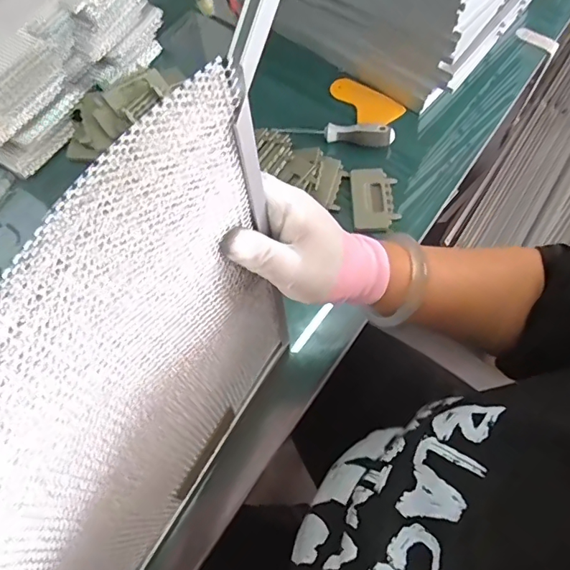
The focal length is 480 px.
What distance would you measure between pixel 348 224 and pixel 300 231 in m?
0.29

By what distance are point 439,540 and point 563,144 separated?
2.595ft

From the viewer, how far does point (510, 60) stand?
703 millimetres

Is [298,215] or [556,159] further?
[556,159]

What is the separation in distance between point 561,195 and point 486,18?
0.40m

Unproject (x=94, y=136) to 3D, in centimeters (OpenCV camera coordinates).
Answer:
(-24.7, -19.3, 61.5)

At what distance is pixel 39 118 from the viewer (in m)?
0.61

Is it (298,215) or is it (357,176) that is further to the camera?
(357,176)

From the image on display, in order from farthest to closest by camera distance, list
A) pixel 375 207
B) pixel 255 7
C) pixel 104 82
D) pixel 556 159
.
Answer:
pixel 556 159 → pixel 104 82 → pixel 375 207 → pixel 255 7

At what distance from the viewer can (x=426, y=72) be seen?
58.5 centimetres

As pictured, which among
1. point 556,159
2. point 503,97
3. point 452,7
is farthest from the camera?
point 556,159

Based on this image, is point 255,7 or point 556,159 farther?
point 556,159

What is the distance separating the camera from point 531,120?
0.84 metres

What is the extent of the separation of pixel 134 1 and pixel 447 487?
2.229ft

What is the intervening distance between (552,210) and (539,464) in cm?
76.4

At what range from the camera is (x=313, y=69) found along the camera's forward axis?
0.74 m

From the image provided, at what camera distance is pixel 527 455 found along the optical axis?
254mm

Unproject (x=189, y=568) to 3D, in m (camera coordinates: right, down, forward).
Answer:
(-0.109, 0.321, 0.540)

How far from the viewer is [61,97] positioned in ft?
2.06

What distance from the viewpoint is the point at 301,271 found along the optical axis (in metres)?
0.30

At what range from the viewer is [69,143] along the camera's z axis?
629 mm

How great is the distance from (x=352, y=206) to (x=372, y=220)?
0.112 feet

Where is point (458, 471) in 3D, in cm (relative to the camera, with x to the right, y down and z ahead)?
(10.0, 10.7, 27.4)
